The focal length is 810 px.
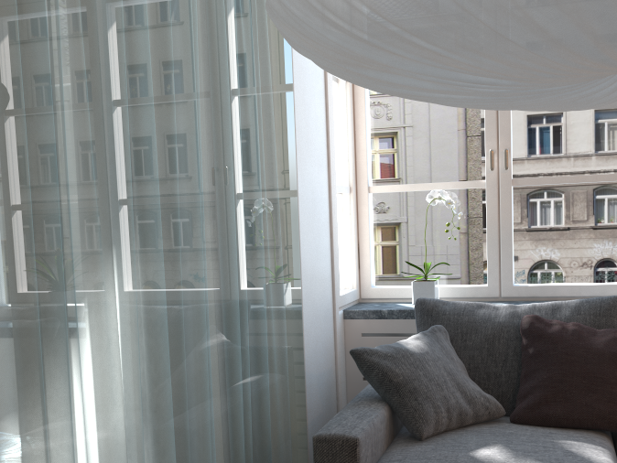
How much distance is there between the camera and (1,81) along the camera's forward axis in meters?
1.48

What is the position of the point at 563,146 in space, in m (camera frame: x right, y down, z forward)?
(17.85, -5.88, 57.41)

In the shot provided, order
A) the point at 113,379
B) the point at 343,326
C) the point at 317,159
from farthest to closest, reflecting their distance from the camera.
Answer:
the point at 343,326, the point at 317,159, the point at 113,379

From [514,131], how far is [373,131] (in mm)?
10569

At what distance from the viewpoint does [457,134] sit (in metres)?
60.1

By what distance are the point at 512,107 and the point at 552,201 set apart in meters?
58.5

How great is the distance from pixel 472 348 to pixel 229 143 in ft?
4.45

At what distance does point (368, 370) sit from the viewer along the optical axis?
2.95 metres

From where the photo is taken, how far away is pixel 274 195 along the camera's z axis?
2.88m

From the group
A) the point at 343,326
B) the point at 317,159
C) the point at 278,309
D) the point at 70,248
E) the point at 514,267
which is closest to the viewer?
the point at 70,248

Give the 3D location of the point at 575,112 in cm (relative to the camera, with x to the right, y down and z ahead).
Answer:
(1846, -821, 5696)

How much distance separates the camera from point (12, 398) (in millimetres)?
1453

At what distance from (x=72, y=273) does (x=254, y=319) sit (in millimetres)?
1048

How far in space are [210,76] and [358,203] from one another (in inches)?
69.9

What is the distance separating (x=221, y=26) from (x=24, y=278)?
4.03ft

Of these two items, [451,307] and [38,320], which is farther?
[451,307]

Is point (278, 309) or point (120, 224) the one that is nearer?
point (120, 224)

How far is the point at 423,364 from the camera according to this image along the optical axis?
9.77ft

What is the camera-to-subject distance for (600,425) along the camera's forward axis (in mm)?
2845

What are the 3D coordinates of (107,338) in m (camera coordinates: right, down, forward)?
(-0.44, 0.24, 1.78)

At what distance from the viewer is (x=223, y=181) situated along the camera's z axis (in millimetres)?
2447

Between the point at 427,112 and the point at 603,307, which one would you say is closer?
the point at 603,307

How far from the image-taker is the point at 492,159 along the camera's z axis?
12.5 ft
